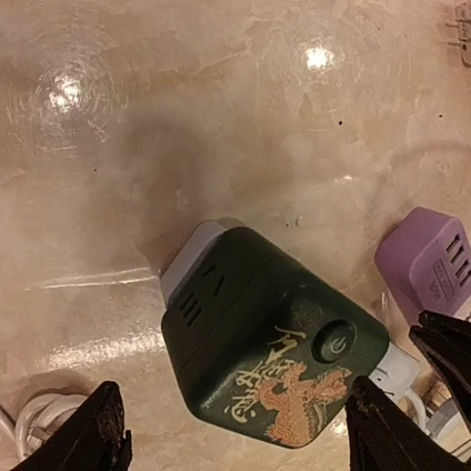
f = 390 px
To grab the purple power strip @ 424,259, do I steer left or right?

right

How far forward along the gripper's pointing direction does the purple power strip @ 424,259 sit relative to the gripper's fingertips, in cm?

9.7

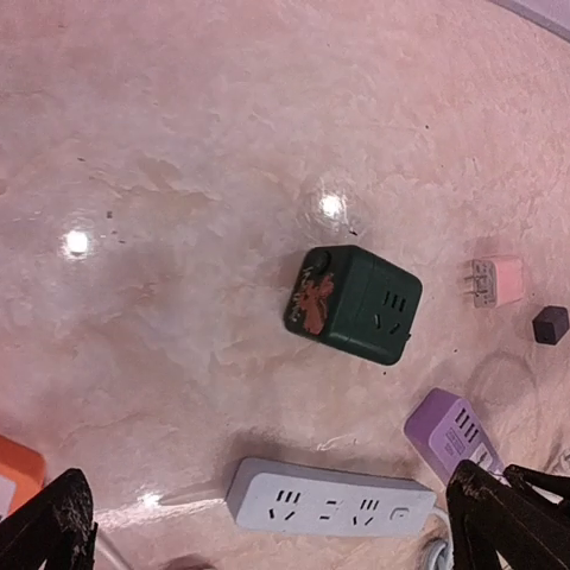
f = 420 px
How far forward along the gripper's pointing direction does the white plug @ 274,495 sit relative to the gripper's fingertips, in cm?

9.6

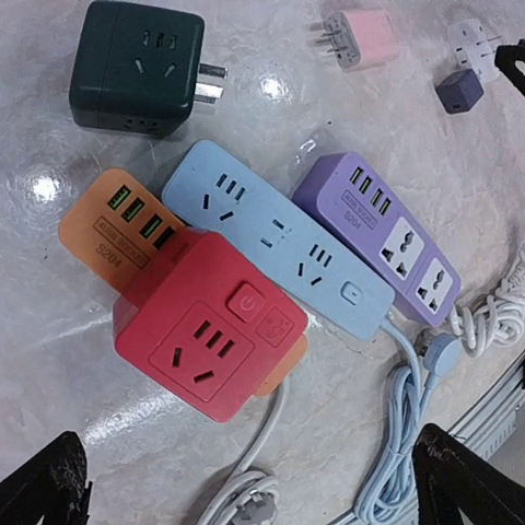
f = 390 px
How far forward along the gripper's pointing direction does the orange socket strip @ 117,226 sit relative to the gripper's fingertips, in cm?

11.1

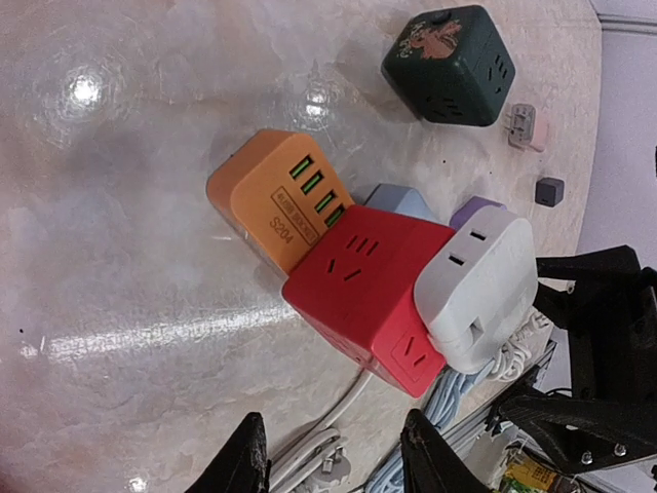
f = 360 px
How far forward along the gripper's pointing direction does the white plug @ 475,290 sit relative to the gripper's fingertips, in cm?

3.9

